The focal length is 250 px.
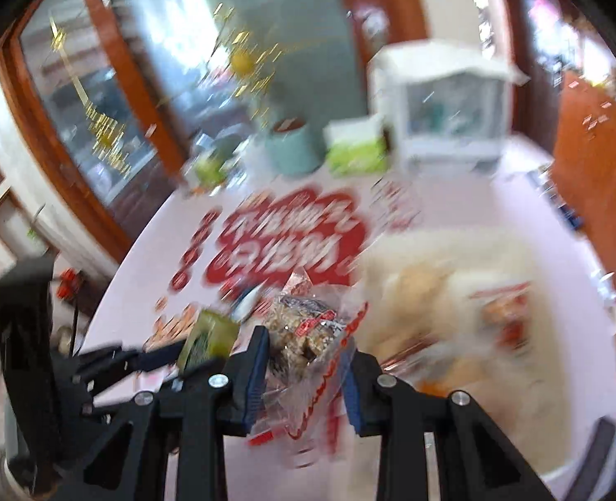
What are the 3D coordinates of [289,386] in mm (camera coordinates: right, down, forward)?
(-8, 61, 101)

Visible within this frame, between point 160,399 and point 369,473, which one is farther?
point 369,473

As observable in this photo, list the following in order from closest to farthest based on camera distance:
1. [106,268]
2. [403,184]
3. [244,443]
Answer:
1. [244,443]
2. [403,184]
3. [106,268]

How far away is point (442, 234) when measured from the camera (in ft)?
0.96

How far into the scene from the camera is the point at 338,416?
9.84 inches

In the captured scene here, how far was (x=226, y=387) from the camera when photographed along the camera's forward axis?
2.74 inches

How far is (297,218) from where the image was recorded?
519 millimetres

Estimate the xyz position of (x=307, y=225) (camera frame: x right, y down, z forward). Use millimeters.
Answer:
(-2, -50, 498)

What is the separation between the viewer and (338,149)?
1.822 feet

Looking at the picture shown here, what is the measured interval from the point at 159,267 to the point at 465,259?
62.7 centimetres

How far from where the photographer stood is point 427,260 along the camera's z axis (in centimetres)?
32.7

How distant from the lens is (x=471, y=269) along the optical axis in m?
0.32

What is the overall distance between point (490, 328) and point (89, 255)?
6.167 ft

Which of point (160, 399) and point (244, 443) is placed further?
point (244, 443)

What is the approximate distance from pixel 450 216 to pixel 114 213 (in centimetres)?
141.2

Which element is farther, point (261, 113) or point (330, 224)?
point (261, 113)

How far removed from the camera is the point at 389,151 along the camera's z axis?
625 millimetres

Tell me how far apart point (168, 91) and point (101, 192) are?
3.091ft

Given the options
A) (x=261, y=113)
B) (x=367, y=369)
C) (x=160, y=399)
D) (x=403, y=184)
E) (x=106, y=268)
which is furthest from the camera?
(x=106, y=268)

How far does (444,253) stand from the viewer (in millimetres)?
313

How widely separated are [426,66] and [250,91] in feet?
1.48

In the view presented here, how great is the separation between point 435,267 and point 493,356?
0.471 feet

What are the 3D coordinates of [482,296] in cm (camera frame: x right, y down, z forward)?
(22.9, 5.6, 26.9)
